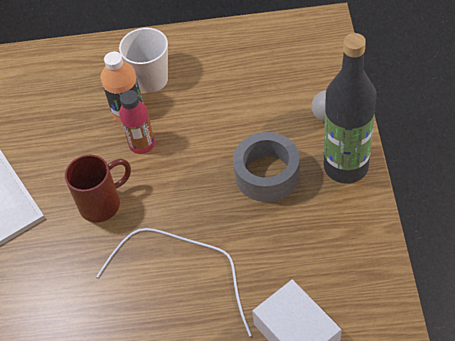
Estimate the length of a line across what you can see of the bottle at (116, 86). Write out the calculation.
Actual span ≈ 5.7 cm
Endpoints: (105, 90), (136, 80)
Span in the image = √((136 - 105)² + (90 - 80)²) = 33 px
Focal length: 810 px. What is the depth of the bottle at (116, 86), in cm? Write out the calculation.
Distance = focal length · actual span / span in the image = 810 · 5.7 / 33 = 139.9 cm
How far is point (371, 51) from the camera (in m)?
2.34
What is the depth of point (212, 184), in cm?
137.3
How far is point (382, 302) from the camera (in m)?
1.23
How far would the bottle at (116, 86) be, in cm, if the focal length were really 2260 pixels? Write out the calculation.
Distance = focal length · actual span / span in the image = 2260 · 5.7 / 33 = 390.4 cm
